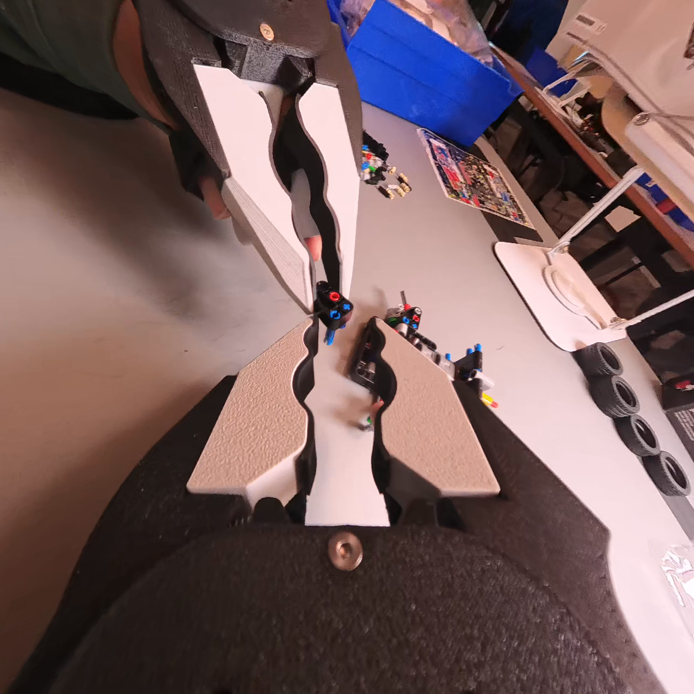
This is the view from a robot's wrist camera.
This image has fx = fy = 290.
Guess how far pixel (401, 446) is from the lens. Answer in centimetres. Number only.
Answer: 7.2
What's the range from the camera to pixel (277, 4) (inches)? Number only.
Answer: 4.8
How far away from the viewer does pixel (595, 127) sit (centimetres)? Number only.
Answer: 163.5
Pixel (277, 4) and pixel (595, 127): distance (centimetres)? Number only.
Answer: 234.7
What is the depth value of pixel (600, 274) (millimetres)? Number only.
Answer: 1770
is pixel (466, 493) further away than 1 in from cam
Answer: yes
